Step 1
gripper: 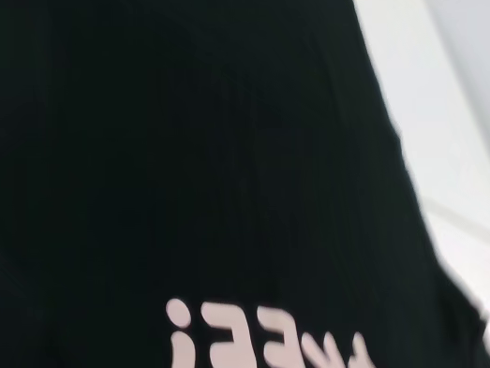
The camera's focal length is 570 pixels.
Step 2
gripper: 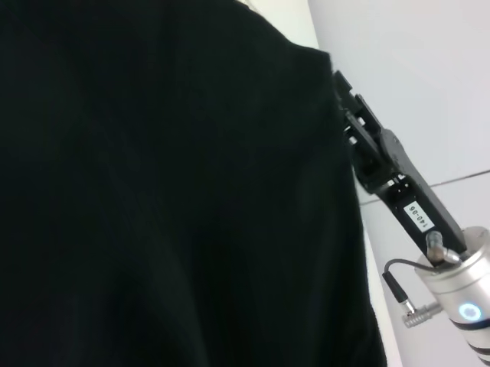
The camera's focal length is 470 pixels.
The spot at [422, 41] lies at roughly 65.6 centimetres from the camera.
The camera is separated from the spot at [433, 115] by 65.0 centimetres.
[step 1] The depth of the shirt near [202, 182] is 31.4 centimetres.
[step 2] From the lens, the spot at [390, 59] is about 67.3 centimetres away.
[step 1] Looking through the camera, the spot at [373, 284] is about 40.0 centimetres away.
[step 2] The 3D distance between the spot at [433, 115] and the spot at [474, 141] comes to 6.3 centimetres.
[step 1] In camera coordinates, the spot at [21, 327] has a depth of 20.5 centimetres.
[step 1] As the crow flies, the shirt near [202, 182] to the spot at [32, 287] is 12.0 centimetres.
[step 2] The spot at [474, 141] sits 62.9 centimetres from the camera.
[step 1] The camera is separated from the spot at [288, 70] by 45.5 centimetres.
